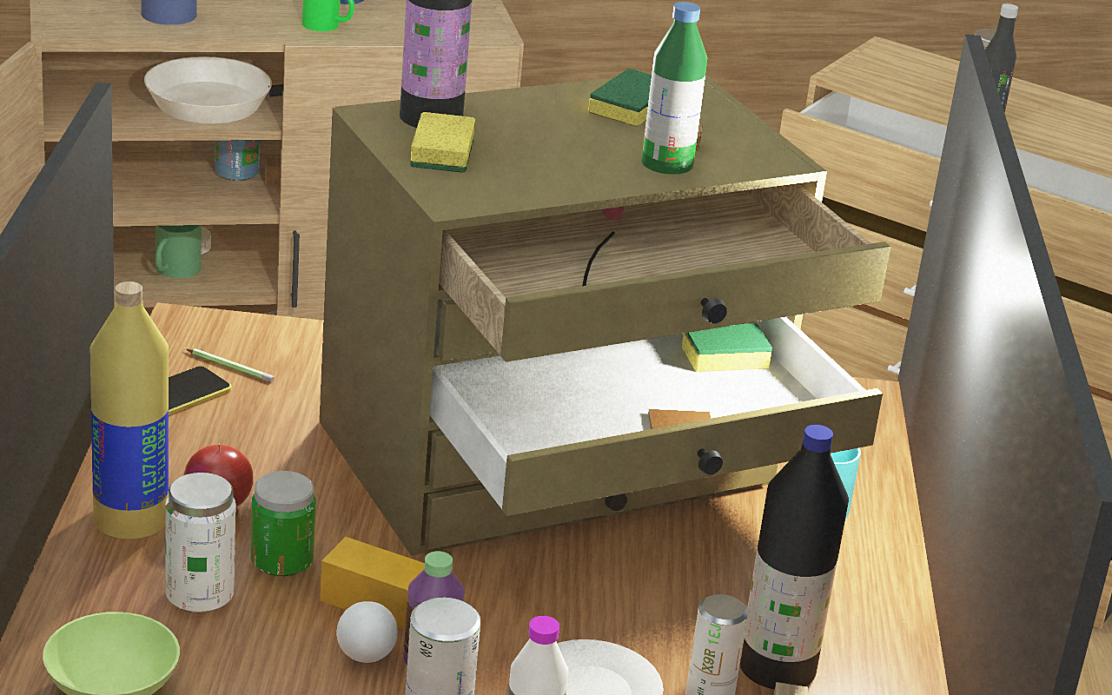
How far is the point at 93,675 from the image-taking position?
2.316 meters

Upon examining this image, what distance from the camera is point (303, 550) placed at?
2496 millimetres

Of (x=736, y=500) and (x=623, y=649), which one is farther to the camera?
(x=736, y=500)

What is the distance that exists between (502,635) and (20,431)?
25.31 inches

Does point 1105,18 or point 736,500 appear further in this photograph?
point 1105,18

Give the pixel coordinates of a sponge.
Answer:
[442,142]

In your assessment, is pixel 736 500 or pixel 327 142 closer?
pixel 736 500

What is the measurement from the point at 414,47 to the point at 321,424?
1.791 ft

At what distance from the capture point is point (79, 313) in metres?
2.848

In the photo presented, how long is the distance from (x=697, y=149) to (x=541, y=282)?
286 millimetres

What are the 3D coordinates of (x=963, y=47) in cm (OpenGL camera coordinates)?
(52.4, 38.6, -278.8)

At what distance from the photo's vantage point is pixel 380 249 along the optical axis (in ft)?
8.237

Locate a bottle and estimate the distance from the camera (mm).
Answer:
[539, 662], 2160 mm

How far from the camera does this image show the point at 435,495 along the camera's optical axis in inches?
99.61

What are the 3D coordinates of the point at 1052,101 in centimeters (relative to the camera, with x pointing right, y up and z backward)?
(97.1, 48.1, -424.1)

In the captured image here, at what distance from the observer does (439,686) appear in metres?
2.287

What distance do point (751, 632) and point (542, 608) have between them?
0.252m

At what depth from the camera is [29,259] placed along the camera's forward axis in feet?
8.389

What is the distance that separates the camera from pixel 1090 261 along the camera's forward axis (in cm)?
389.4
